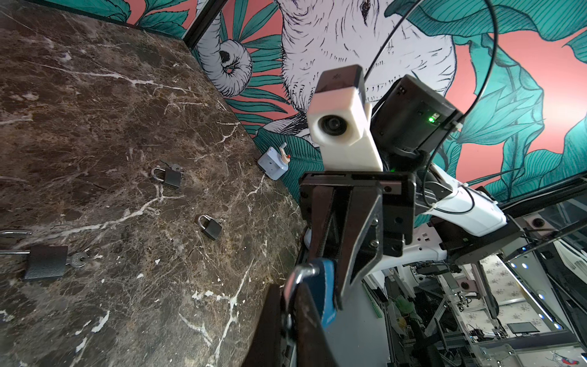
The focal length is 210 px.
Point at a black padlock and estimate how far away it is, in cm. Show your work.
Position in the image: (212, 228)
Opposite edges: (198, 217), (219, 235)
Apparent span = √((219 - 198)² + (235 - 217)²) = 28 px
Real span ≈ 5.3 cm
Distance from the camera = focal length · real span / apparent span = 210 · 5.3 / 28 = 39.8 cm
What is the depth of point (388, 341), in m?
0.80
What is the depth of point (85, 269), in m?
0.25
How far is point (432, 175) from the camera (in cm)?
27.7
